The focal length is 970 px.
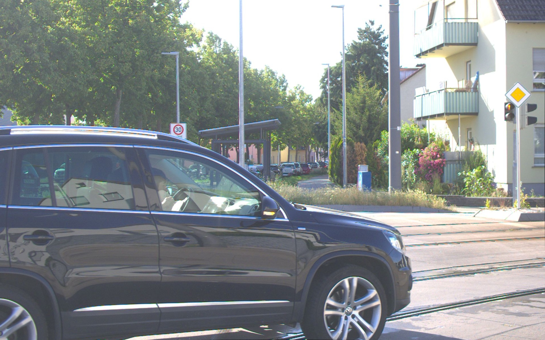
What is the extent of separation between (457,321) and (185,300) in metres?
3.22

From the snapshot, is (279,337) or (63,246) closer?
(63,246)

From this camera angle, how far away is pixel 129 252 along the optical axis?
20.8 ft

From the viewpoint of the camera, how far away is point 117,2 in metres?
51.3

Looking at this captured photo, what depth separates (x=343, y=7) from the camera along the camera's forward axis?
4521 centimetres

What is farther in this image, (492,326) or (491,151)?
(491,151)

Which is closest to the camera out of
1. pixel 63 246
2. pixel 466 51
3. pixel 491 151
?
pixel 63 246

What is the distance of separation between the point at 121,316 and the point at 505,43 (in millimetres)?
32028

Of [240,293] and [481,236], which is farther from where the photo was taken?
[481,236]

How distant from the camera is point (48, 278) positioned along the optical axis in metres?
6.06

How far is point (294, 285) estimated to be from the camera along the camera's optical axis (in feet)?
22.9

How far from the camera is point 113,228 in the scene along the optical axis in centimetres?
630

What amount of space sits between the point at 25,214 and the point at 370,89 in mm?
72854

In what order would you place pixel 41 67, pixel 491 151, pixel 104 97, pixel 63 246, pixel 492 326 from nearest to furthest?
pixel 63 246 → pixel 492 326 → pixel 491 151 → pixel 41 67 → pixel 104 97

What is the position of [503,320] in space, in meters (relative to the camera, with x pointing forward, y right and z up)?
(8.94, 2.14, -1.40)

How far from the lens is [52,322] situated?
6145 mm

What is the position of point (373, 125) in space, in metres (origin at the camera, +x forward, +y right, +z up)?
(76.59, 8.14, 3.20)

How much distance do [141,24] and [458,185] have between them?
2042 centimetres

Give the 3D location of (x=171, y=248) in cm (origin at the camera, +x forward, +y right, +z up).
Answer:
(644, -66, -54)

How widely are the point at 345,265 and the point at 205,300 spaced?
3.97 feet

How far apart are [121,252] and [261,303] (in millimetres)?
1119

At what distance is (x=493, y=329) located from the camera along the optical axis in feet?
27.9

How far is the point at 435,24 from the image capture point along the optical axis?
148 feet
